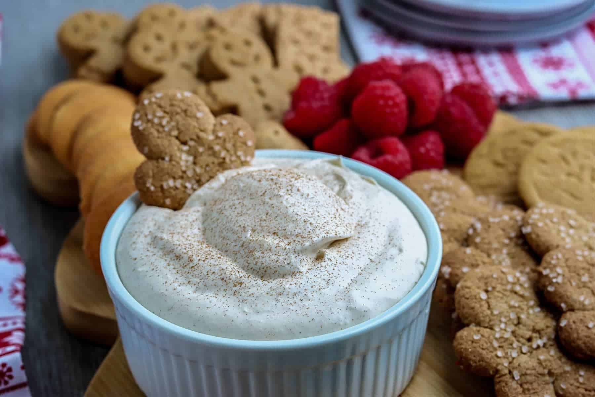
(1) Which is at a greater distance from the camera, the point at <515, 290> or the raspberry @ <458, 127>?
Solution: raspberry @ <458, 127>
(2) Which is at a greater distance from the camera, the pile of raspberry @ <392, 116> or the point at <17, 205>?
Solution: point at <17, 205>
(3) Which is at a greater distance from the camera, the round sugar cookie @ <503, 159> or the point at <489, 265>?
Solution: round sugar cookie @ <503, 159>
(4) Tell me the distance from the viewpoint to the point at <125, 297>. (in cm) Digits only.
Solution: 24.1
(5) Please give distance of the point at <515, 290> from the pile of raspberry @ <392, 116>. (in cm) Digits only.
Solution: 8.2
